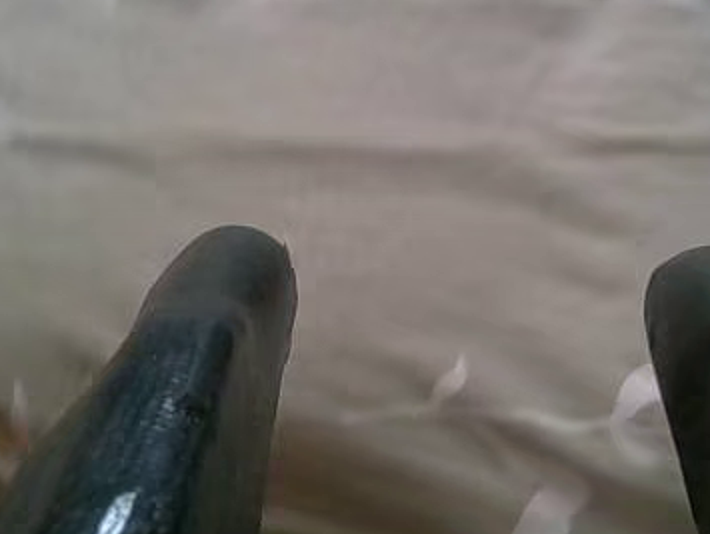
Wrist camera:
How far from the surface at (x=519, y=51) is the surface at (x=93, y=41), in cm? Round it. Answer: approximately 18 cm
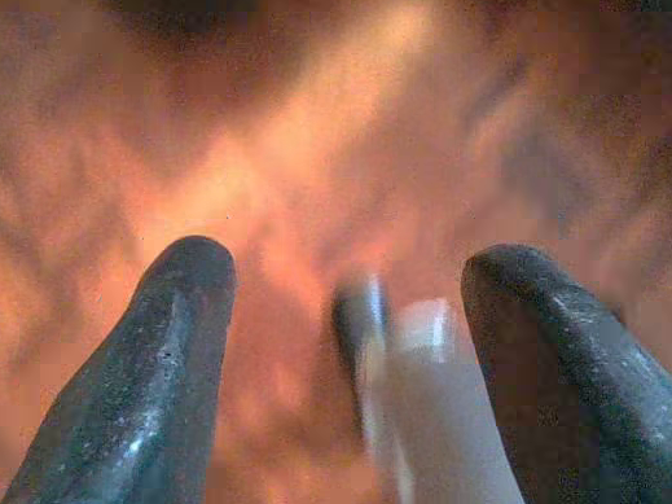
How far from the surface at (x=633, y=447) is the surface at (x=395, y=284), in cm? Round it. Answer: approximately 60 cm
